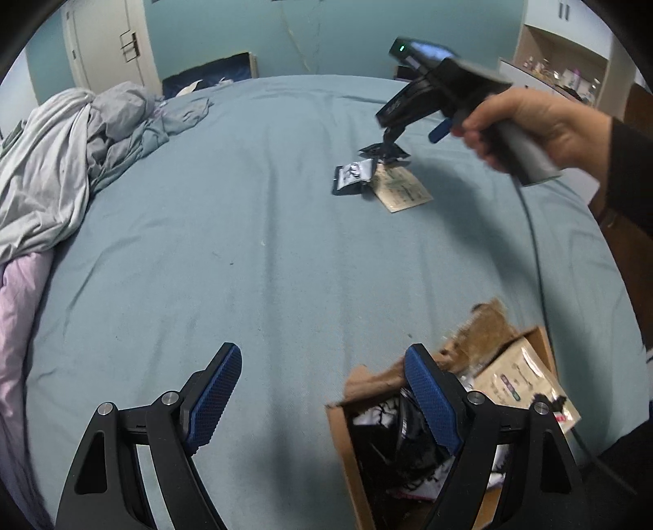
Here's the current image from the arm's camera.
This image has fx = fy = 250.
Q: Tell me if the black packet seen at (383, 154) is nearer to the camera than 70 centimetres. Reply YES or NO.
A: YES
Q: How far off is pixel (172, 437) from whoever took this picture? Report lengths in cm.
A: In this image, the depth of pixel (172, 437) is roughly 5.2 centimetres.
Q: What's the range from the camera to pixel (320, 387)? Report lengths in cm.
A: Along the camera's viewing axis, pixel (320, 387) is 19.3 centimetres out.
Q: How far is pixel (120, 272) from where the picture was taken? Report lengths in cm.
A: Along the camera's viewing axis, pixel (120, 272) is 24.4 centimetres out.
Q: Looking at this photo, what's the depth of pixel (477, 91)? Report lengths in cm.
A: The distance from the camera to pixel (477, 91) is 13.0 centimetres.
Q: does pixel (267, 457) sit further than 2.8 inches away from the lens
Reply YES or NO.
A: YES
